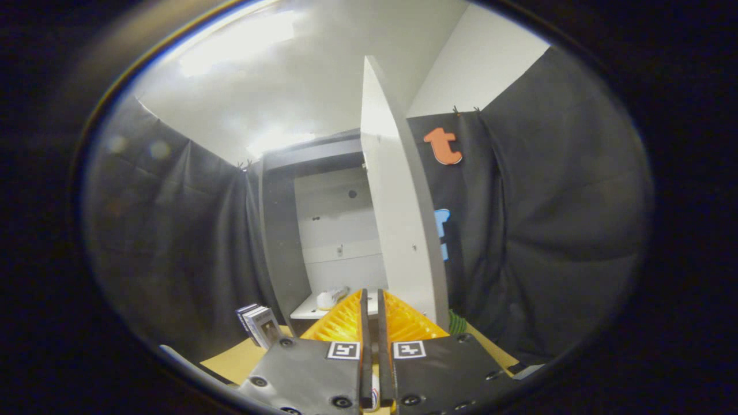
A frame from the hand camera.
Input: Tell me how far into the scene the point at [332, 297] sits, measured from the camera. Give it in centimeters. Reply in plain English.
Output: It's 52.2cm away.
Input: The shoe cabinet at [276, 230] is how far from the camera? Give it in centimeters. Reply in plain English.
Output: I'd estimate 54.0cm.
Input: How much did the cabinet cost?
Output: The photo can't tell me that.
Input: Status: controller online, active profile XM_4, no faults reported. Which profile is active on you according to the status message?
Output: XM_4
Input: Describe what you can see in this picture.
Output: A fisheye view shows my gripper in front of an open white cabinet, with dark curtains around it and an orange letter 't' on the right.
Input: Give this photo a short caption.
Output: Gripper facing an open cabinet
